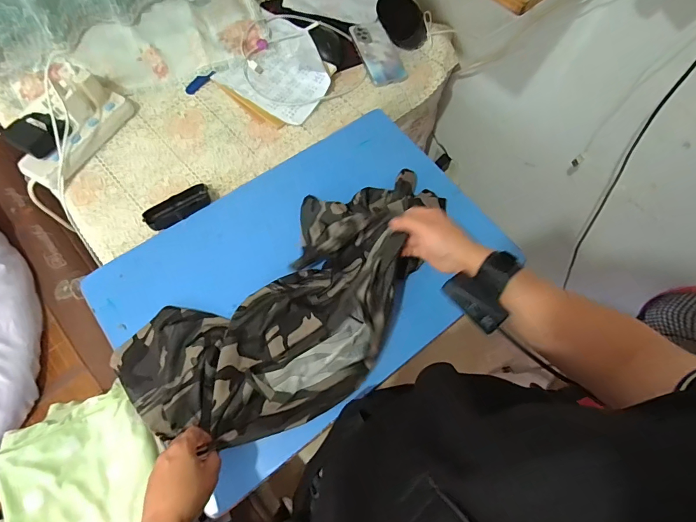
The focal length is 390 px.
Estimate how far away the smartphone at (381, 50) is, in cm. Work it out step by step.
Edges: (365, 24), (392, 83)
Physical span across the line of sight ~ 13.7 cm
Span in pixels = sqrt((392 - 365)**2 + (83 - 24)**2) = 65 px
Depth = focal length * physical span / span in pixels = 390 * 13.7 / 65 = 82.2 cm
